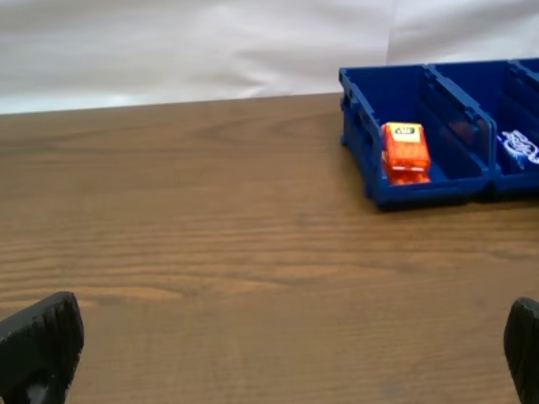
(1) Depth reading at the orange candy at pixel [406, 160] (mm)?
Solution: around 401 mm
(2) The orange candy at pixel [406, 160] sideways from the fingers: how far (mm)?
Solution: 93 mm to the right
